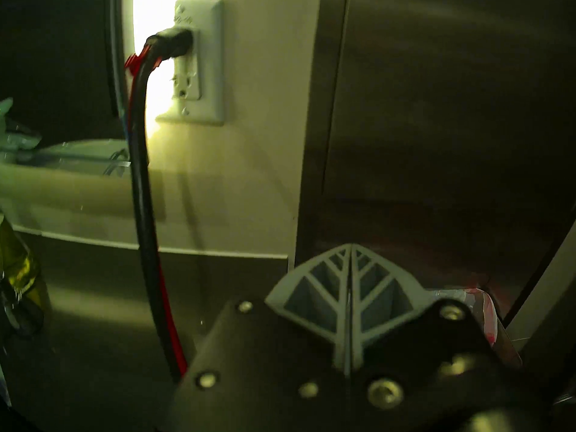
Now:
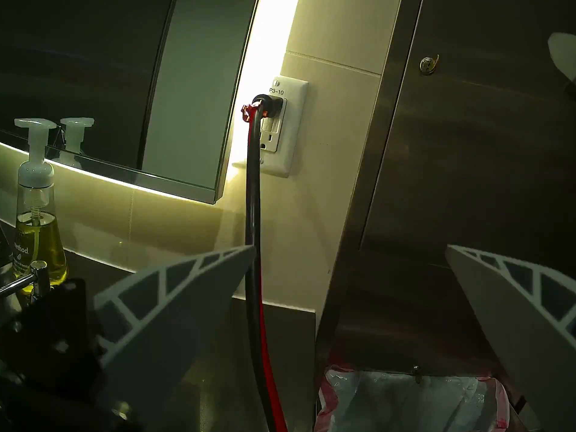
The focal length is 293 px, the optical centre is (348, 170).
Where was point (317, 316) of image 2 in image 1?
[289, 261]
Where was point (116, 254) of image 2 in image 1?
[75, 228]
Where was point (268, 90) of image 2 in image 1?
[173, 20]
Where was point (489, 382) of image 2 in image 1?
[477, 294]
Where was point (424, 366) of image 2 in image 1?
hidden
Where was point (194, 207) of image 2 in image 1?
hidden
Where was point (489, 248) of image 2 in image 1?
[471, 177]
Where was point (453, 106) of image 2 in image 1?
[425, 8]
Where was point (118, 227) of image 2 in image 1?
[68, 203]
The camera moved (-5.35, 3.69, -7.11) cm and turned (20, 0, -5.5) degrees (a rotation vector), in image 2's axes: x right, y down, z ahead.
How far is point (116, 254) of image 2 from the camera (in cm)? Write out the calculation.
Match in image 1: (75, 228)
Lens distortion: too large to triangulate
Estimated depth ≈ 36.8 cm
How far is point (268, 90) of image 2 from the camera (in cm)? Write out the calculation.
Match in image 1: (173, 20)
Lens distortion: too large to triangulate
Estimated depth ≈ 35.3 cm
